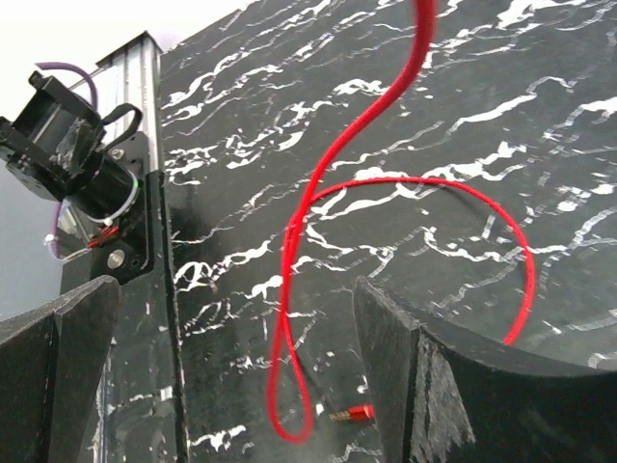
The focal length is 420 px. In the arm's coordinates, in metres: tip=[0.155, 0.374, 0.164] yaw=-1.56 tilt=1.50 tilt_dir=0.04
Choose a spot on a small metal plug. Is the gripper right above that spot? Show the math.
Small metal plug: pixel (354, 414)
Spot straight below the gripper: (344, 388)
Error right in the image ≈ 0.005 m
Error up in the image ≈ -0.016 m
Image right, in the arm's axes = (cos(yaw), sin(yaw)) = (cos(-1.56), sin(-1.56)) = (0.011, -1.000)
Image up, in the arm's axes = (-sin(yaw), cos(yaw)) = (1.000, 0.011)
Move = error right × image right + error up × image up = 0.005 × (0.011, -1.000) + (-0.016) × (1.000, 0.011) = (-0.016, -0.005) m
Goal = tip + move = (0.155, 0.374) + (-0.016, -0.005) = (0.139, 0.369) m
Length of the move = √((-0.016)² + (-0.005)²) = 0.017 m
Lined up (within 0.02 m)? 0.017 < 0.02, so yes
